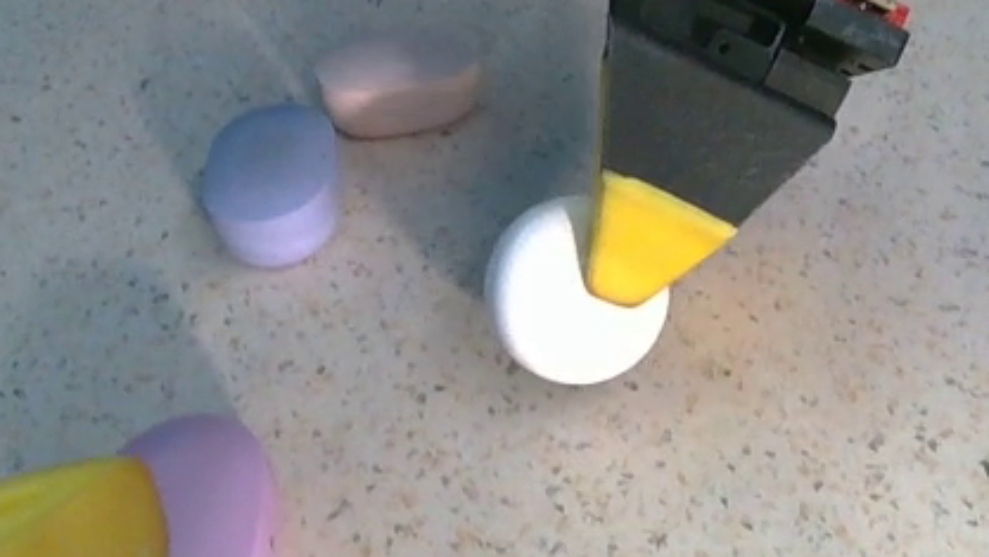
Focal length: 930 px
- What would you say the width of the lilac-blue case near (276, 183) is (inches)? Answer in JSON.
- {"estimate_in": 1.7}
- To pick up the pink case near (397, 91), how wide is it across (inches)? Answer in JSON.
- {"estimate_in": 1.5}
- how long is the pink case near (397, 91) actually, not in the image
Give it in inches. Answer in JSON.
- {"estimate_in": 2.3}
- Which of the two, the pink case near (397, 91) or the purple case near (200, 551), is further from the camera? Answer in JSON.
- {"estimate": "pink case"}
